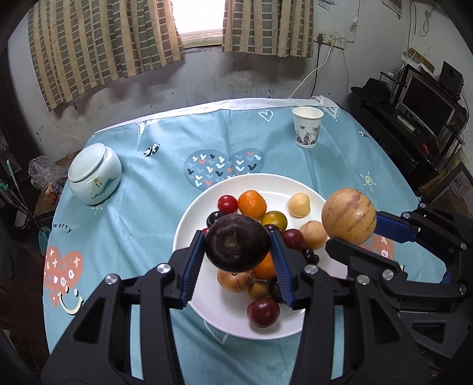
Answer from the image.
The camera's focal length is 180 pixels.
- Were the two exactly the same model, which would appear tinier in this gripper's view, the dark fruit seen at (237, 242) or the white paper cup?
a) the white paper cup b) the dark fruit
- a
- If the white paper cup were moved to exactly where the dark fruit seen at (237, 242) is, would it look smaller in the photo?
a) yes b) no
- b
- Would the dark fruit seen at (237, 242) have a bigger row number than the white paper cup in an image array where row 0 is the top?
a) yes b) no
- a
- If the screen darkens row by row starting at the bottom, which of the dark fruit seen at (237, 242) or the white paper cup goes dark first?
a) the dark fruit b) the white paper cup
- a
